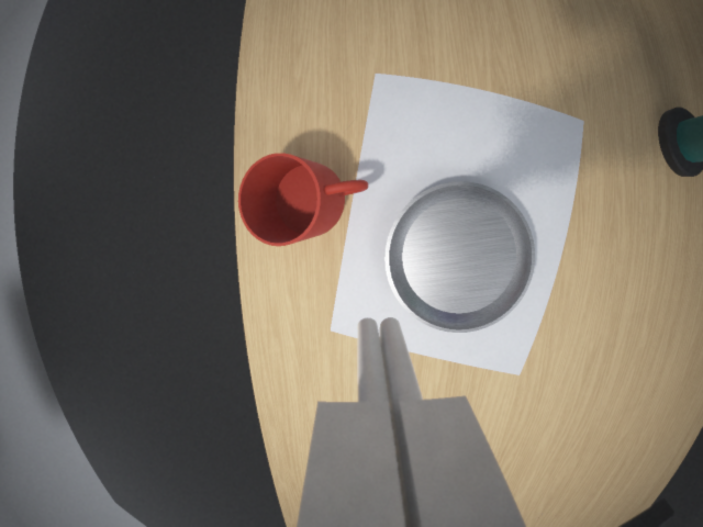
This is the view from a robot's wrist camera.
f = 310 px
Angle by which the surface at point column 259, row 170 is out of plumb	1 degree
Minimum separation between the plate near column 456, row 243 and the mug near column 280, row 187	4.1 cm
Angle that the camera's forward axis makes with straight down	18 degrees
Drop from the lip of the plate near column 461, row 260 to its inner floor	1.6 cm
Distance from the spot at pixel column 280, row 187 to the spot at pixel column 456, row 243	21.2 cm
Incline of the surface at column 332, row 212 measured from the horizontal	90 degrees
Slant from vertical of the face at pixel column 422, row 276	90 degrees
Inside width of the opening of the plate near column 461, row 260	15.3 cm
